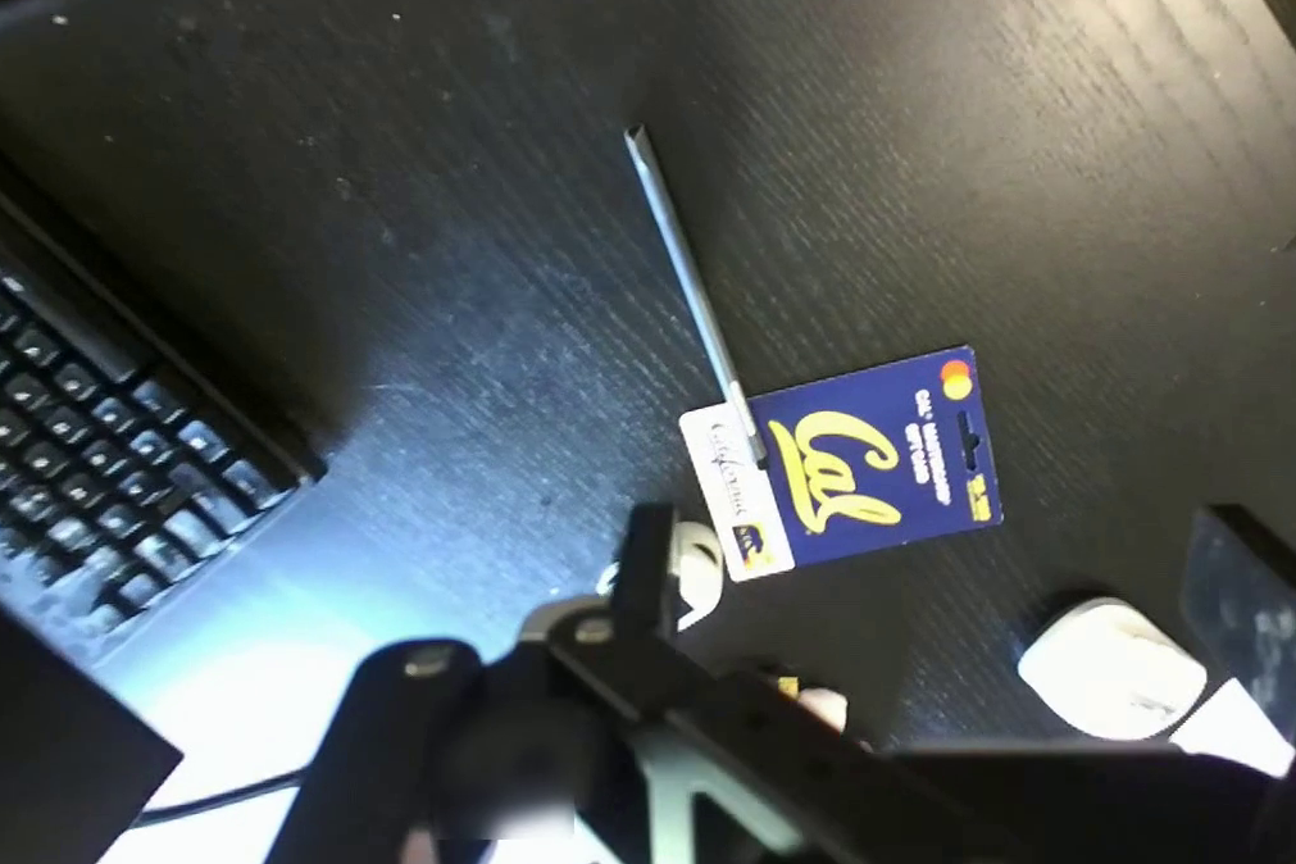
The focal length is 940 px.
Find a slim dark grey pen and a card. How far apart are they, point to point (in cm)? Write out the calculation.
Slim dark grey pen: pixel (646, 164), depth ~ 37.8 cm
Card: pixel (880, 478), depth ~ 44.1 cm
Offset in the image plane ~ 16.4 cm
Depth offset = 44.1 - 37.8 = 6.3 cm
Straight-line distance = sqrt(offset in the image plane**2 + depth offset**2) = sqrt(16.4**2 + 6.3**2) = 17.6 cm
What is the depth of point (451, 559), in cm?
47.0
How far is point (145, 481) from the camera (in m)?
0.411
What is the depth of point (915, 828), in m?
0.075
